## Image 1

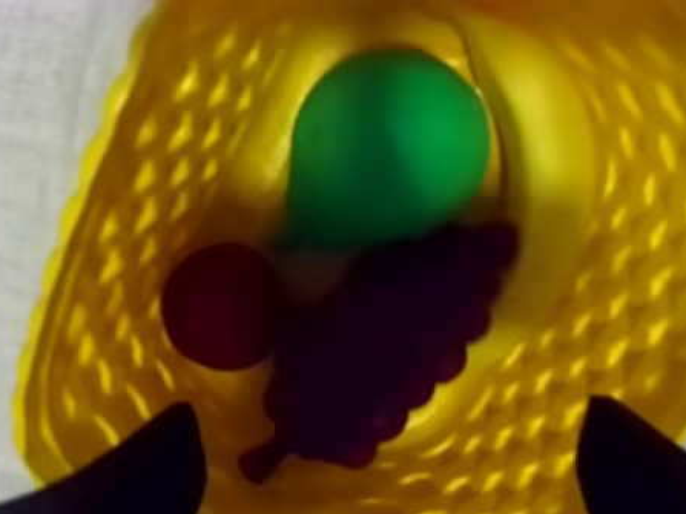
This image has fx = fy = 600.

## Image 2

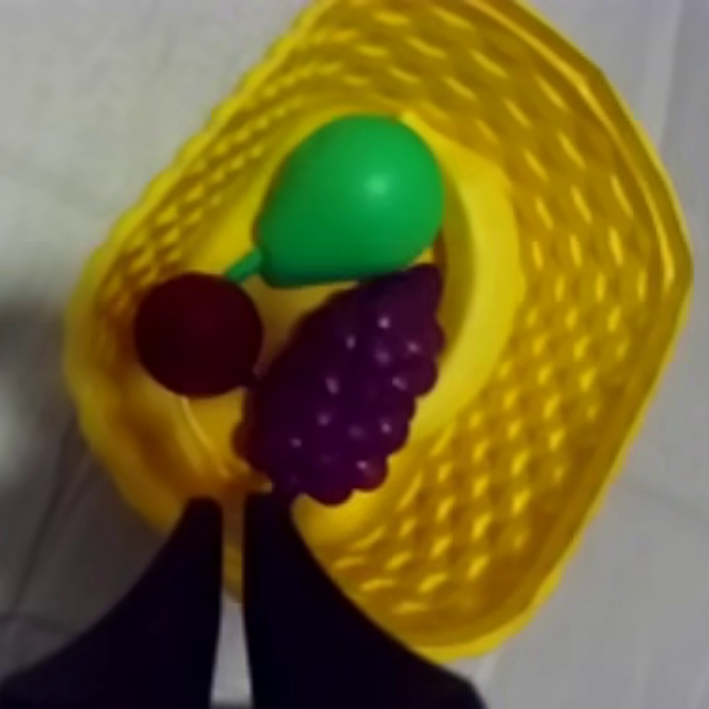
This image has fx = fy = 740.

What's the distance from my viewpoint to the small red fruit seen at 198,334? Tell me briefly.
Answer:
The depth of the small red fruit seen at 198,334 is 25.5 cm.
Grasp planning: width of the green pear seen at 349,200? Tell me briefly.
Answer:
In reality, the green pear seen at 349,200 is 7.0 cm wide.
